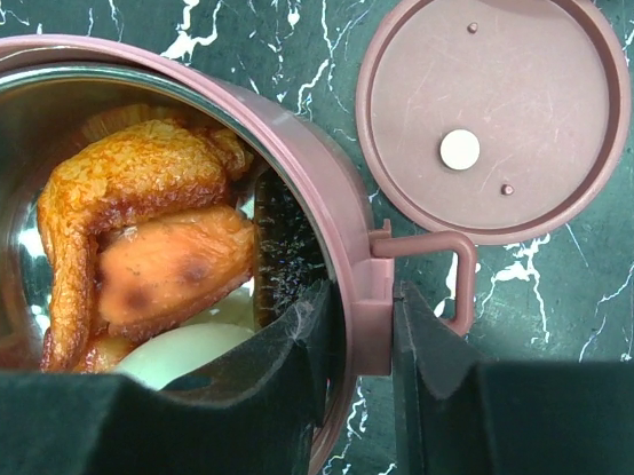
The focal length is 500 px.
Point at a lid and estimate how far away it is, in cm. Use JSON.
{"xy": [494, 94], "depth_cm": 26.8}
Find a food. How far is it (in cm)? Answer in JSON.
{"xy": [161, 171], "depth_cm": 15.3}
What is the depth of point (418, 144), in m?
0.27
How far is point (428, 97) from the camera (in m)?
0.27
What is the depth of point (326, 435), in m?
0.13
